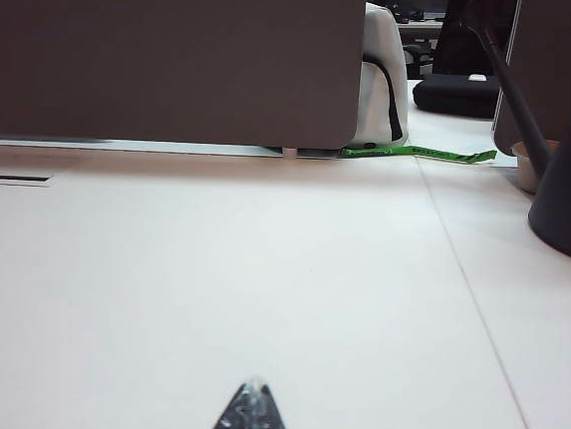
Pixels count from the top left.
Locate the green strip with one point. Don't guess: give 'absent' if it isn't shown.
(421, 153)

Any white bag in view?
yes

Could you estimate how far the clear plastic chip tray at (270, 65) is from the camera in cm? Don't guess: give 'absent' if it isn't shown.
absent

